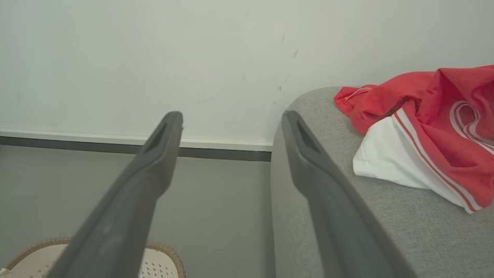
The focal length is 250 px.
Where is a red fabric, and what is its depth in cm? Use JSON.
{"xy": [425, 92], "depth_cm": 28.4}
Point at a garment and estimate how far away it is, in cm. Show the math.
Pixel: (460, 126)
Edge pixels: (445, 68), (464, 207)
Size in pixels = sqrt((464 - 445)^2 + (207 - 68)^2) = 140 px
Actual size ≈ 14.4 cm
Depth = focal length * actual size / size in pixels = 250 * 14.4 / 140 = 25.7 cm
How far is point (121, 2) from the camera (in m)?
0.566
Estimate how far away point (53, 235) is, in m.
0.573
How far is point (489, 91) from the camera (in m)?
0.236
